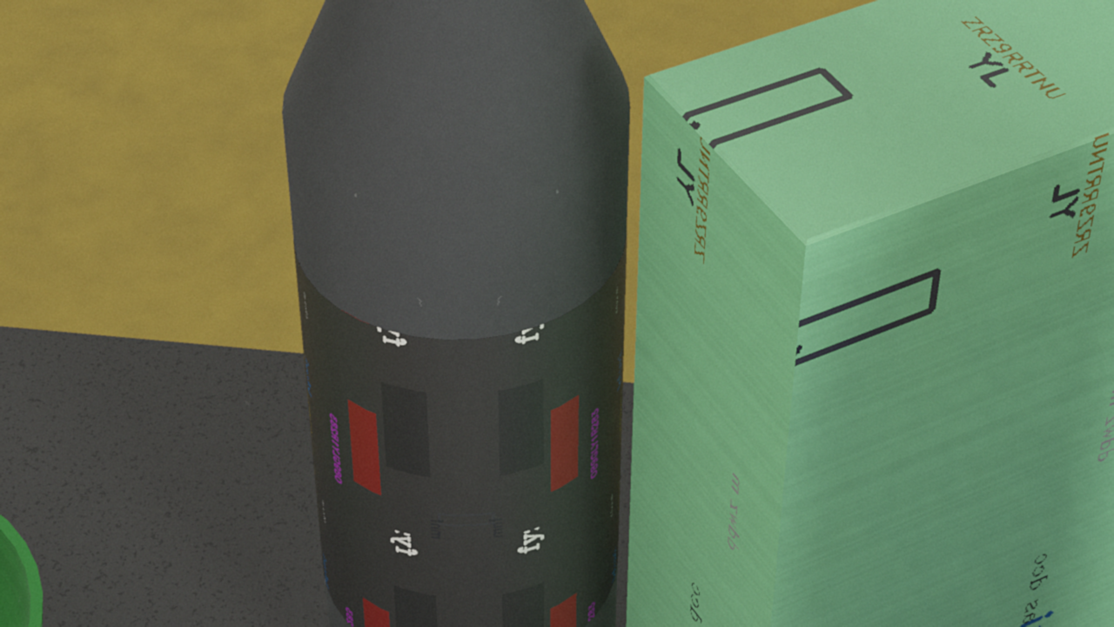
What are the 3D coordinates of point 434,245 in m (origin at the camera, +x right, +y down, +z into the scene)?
(-0.026, -0.014, 0.512)

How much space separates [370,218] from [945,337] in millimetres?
122

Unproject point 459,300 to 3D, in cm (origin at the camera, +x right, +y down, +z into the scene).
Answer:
(-2.1, -0.3, 52.2)

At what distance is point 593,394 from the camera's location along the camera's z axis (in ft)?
1.842

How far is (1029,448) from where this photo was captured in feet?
1.749

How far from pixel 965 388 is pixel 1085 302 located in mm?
31

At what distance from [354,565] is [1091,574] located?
6.96 inches

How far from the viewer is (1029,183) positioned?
47.6 cm

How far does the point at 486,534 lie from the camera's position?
571 millimetres

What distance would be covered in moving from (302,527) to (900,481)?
23.0 centimetres

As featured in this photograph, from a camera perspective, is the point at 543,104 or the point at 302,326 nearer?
the point at 543,104

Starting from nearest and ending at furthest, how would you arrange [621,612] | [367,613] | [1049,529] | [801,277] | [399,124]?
1. [801,277]
2. [399,124]
3. [1049,529]
4. [367,613]
5. [621,612]

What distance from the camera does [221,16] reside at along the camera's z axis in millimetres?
2474

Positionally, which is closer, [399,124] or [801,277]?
[801,277]

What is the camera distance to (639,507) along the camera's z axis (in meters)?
0.571

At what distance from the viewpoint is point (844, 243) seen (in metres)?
0.459

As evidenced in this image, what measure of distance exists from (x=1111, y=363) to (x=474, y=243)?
0.462 ft

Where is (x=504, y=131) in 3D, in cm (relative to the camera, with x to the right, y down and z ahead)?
(-1.1, -3.7, 50.2)

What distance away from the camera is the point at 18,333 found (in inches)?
29.65

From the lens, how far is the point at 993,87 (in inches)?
19.27

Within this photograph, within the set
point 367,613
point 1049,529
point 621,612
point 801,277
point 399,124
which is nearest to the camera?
point 801,277

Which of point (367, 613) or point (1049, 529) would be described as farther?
point (367, 613)

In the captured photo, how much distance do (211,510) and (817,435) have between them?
0.257m
